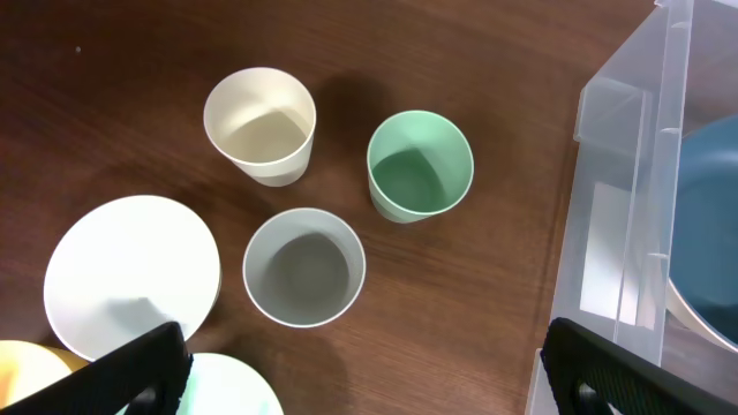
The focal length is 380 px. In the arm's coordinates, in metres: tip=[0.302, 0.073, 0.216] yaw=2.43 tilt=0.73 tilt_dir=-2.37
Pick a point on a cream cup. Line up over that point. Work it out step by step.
Cream cup: pixel (260, 125)
Spot straight below the gripper: (348, 321)
Offset right in the image ≈ -0.081 m
Offset up in the image ≈ 0.163 m
Image right, in the arm's axes = (cos(yaw), sin(yaw)) = (cos(2.43), sin(2.43)) = (-0.757, 0.653)
Image up, in the arm's axes = (-sin(yaw), cos(yaw)) = (-0.653, -0.757)
Move = offset right × image right + offset up × image up = -0.081 × (-0.757, 0.653) + 0.163 × (-0.653, -0.757) = (-0.045, -0.176) m
Goal = tip + move = (0.302, 0.073) + (-0.045, -0.176) = (0.257, -0.103) m
Distance to move = √((-0.045)² + (-0.176)²) = 0.182 m
Lined up before the move (within 0.02 m)? 0.182 ≥ 0.02, so no
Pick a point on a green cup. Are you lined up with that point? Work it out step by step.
Green cup: pixel (420, 165)
Spot straight below the gripper: (348, 321)
Offset right in the image ≈ 0.062 m
Offset up in the image ≈ 0.137 m
Image right, in the arm's axes = (cos(yaw), sin(yaw)) = (cos(2.43), sin(2.43)) = (-0.757, 0.653)
Image up, in the arm's axes = (-sin(yaw), cos(yaw)) = (-0.653, -0.757)
Move = offset right × image right + offset up × image up = 0.062 × (-0.757, 0.653) + 0.137 × (-0.653, -0.757) = (-0.136, -0.063) m
Goal = tip + move = (0.302, 0.073) + (-0.136, -0.063) = (0.166, 0.010) m
Distance to move = √((-0.136)² + (-0.063)²) = 0.150 m
Lined up (within 0.02 m)? 0.150 ≥ 0.02, so no
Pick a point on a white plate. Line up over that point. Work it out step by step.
White plate: pixel (130, 277)
Spot straight below the gripper: (348, 321)
Offset right in the image ≈ -0.181 m
Offset up in the image ≈ 0.034 m
Image right, in the arm's axes = (cos(yaw), sin(yaw)) = (cos(2.43), sin(2.43)) = (-0.757, 0.653)
Image up, in the arm's axes = (-sin(yaw), cos(yaw)) = (-0.653, -0.757)
Move = offset right × image right + offset up × image up = -0.181 × (-0.757, 0.653) + 0.034 × (-0.653, -0.757) = (0.115, -0.144) m
Goal = tip + move = (0.302, 0.073) + (0.115, -0.144) = (0.417, -0.071) m
Distance to move = √(0.115² + (-0.144)²) = 0.184 m
Lined up before the move (within 0.02 m)? 0.184 ≥ 0.02, so no
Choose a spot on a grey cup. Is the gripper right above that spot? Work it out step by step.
Grey cup: pixel (305, 266)
Spot straight below the gripper: (348, 321)
Offset right in the image ≈ -0.039 m
Offset up in the image ≈ 0.045 m
Image right, in the arm's axes = (cos(yaw), sin(yaw)) = (cos(2.43), sin(2.43)) = (-0.757, 0.653)
Image up, in the arm's axes = (-sin(yaw), cos(yaw)) = (-0.653, -0.757)
Move = offset right × image right + offset up × image up = -0.039 × (-0.757, 0.653) + 0.045 × (-0.653, -0.757) = (0.000, -0.060) m
Goal = tip + move = (0.302, 0.073) + (0.000, -0.060) = (0.302, 0.013) m
Distance to move = √(0.000² + (-0.060)²) = 0.060 m
Lined up (within 0.02 m)? 0.060 ≥ 0.02, so no
